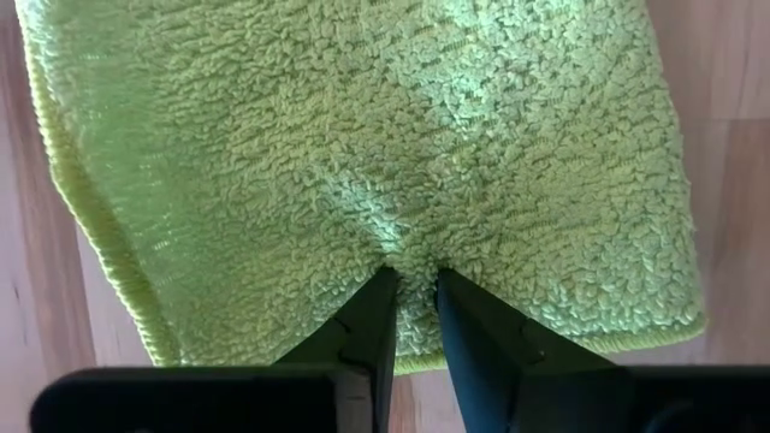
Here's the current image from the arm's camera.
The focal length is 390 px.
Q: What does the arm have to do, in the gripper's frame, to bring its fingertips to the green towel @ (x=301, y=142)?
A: Left by 3.1 cm, up by 4.1 cm and back by 0.4 cm.
